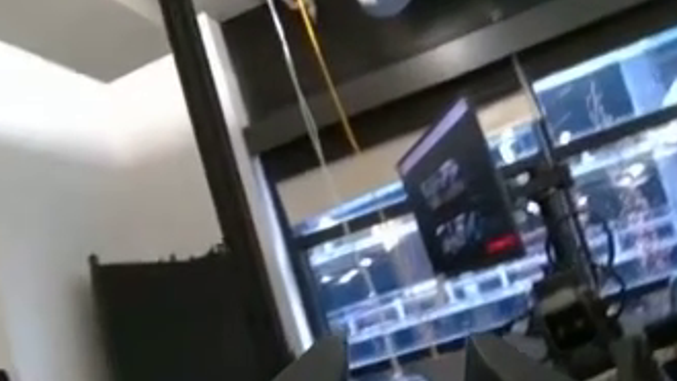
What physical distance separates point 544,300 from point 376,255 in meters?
3.289

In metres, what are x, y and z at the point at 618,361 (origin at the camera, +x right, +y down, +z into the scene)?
(0.245, 0.150, 0.565)

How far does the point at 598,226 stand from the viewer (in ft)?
11.880

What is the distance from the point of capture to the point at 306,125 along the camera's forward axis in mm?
4055

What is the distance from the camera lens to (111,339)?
3.201 metres

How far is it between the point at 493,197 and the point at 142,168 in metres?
3.079

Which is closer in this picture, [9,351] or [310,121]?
[9,351]

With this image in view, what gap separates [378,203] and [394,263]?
1.190 feet

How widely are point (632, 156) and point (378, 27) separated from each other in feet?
5.260

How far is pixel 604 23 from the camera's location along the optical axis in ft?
12.080

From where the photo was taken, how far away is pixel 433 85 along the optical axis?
3864 mm

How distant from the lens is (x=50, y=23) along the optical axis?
345.6 cm

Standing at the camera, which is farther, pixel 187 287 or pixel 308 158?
pixel 308 158

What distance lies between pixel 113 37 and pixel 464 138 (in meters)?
2.910

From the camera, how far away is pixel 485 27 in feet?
12.392

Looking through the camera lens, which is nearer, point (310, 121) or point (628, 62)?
point (628, 62)

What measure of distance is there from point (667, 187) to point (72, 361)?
315.0 cm

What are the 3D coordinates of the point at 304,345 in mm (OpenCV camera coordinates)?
(-196, 912, 3855)

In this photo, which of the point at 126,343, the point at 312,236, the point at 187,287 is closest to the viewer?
the point at 126,343

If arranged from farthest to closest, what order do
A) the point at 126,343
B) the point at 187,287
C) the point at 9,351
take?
the point at 187,287 > the point at 126,343 > the point at 9,351

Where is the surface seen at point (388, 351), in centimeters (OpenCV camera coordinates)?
(29.4, 94.1, 381.5)

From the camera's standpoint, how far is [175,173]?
3911 millimetres

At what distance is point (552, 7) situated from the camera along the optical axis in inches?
144.41
